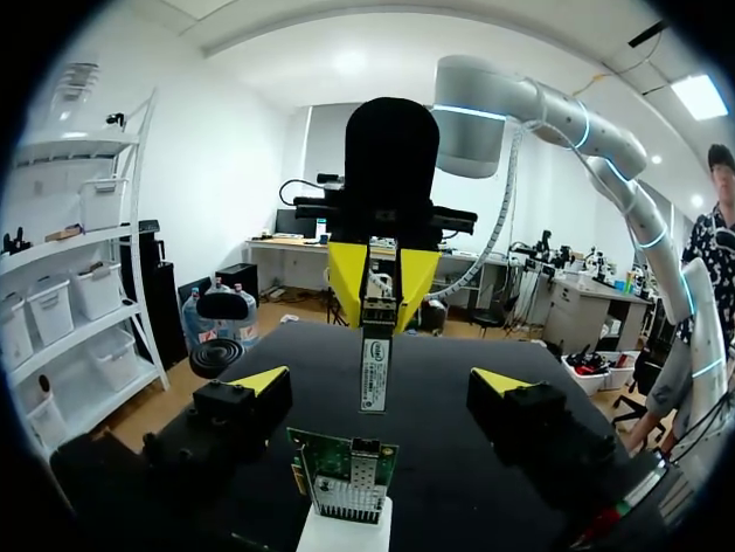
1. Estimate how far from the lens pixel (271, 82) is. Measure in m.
2.0 metres
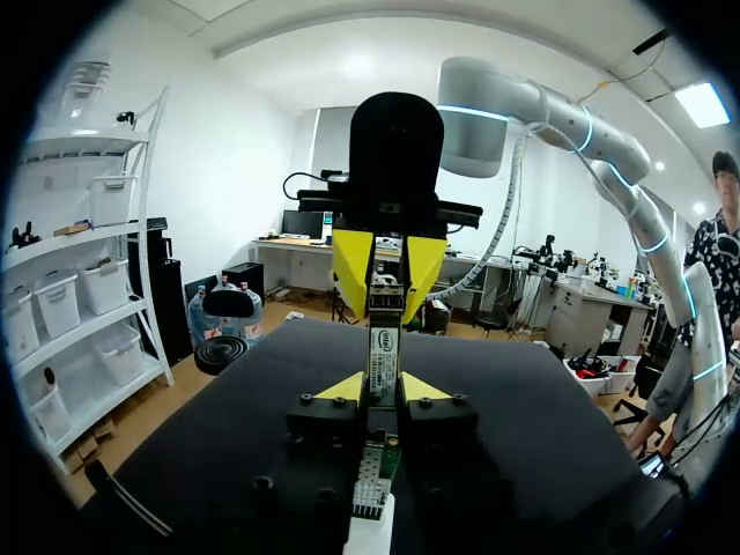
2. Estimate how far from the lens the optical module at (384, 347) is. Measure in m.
0.1 metres
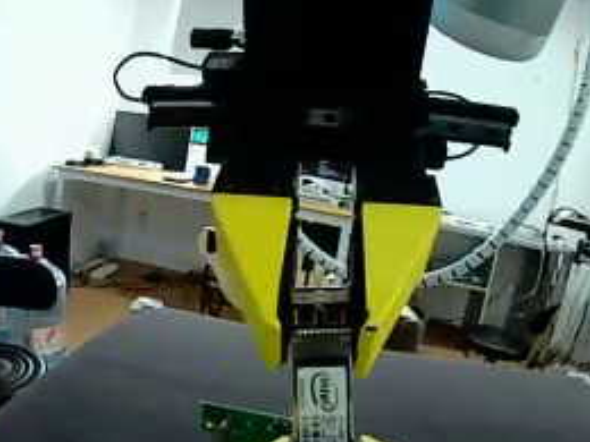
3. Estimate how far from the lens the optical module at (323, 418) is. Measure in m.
0.1 metres
